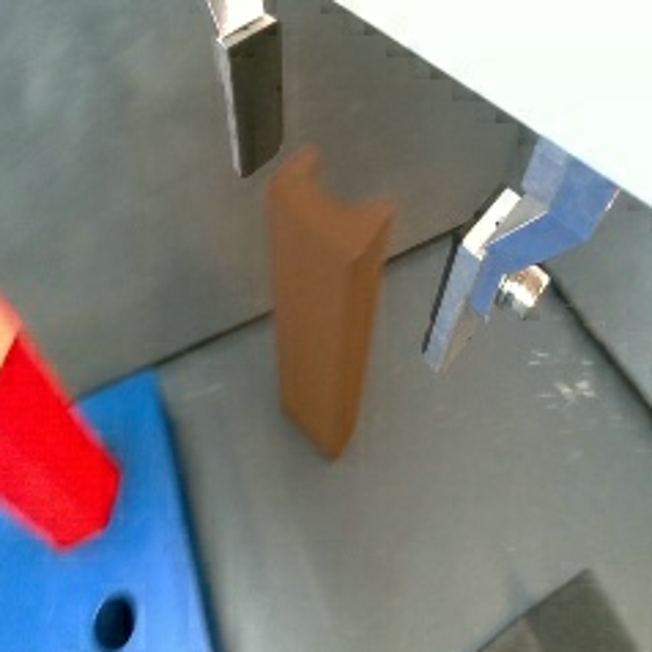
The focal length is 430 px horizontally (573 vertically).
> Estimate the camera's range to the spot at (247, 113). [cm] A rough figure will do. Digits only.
14
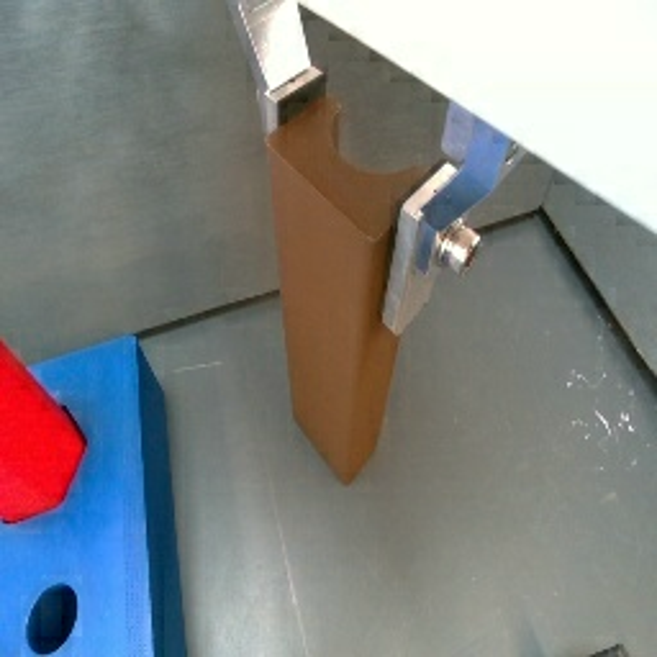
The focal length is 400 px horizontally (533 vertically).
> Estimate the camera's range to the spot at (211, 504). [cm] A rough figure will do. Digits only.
23
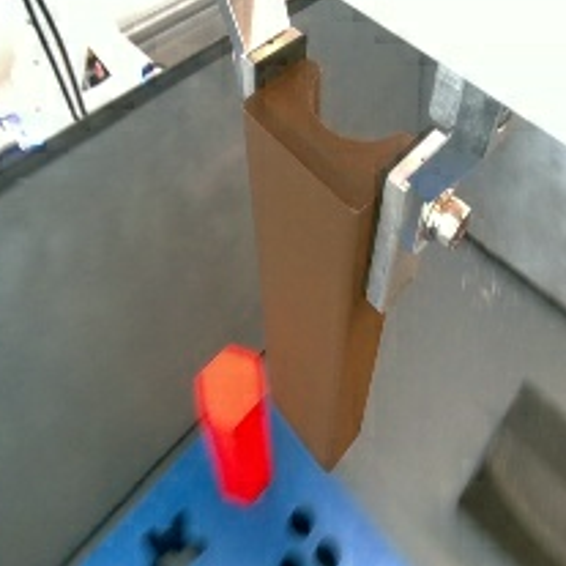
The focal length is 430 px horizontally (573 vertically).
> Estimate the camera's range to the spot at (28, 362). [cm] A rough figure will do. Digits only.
34
